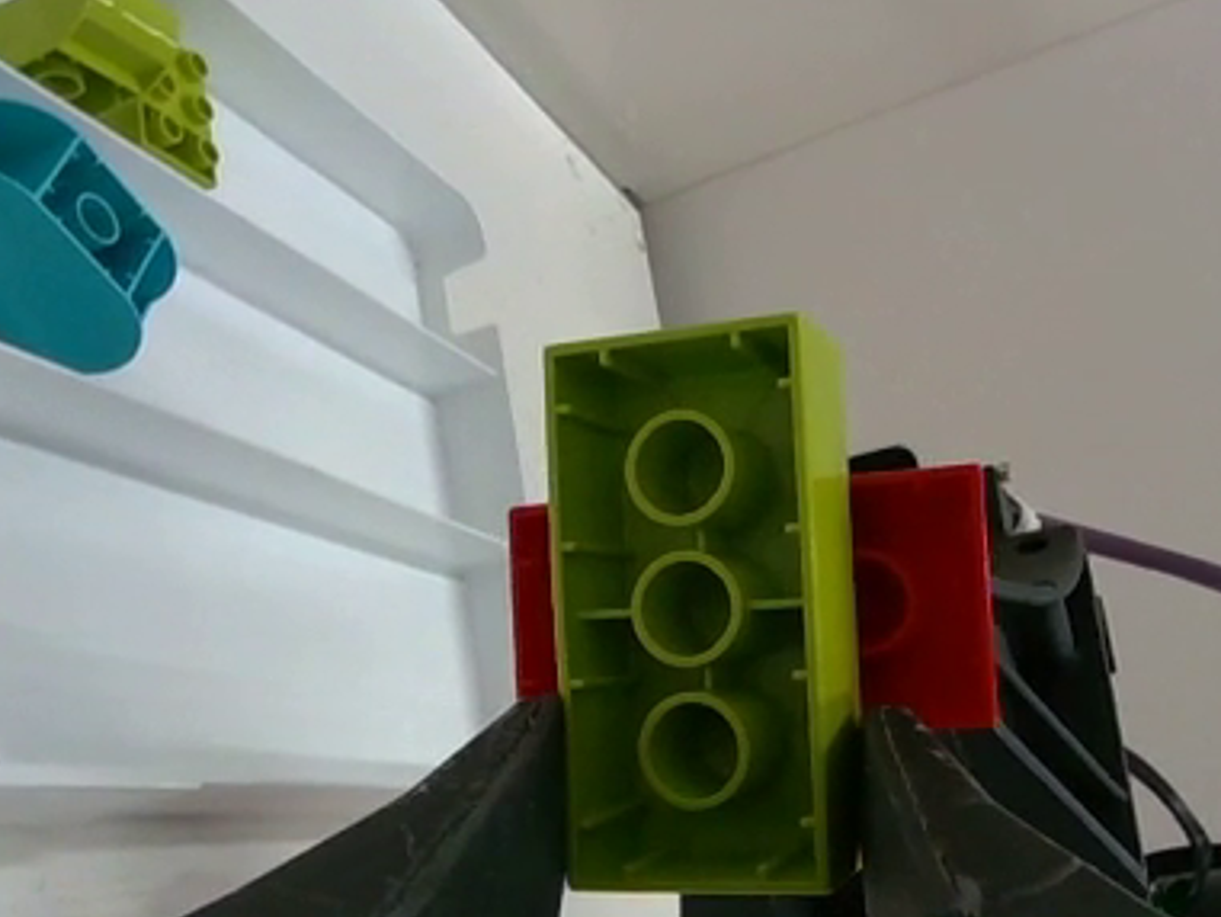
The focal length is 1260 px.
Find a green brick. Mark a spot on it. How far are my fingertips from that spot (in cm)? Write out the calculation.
Where the fingertips would meet: pixel (732, 728), depth ≈ 14.9 cm
Green brick: pixel (693, 437), depth ≈ 15.1 cm
Ahead = object depth - fingertip depth = 15.1 - 14.9 = 0.2 cm
Right of the fingertips ≈ -0.5 cm
Down from the fingertips ≈ -3.5 cm
Straight-line distance = sqrt(ahead^2 + right^2 + down^2) = sqrt(0.2^2 + (-0.5)^2 + (-3.5)^2) = 3.5 cm
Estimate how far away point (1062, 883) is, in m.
0.090
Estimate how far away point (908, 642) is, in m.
0.160
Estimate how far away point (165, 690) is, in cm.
35.0
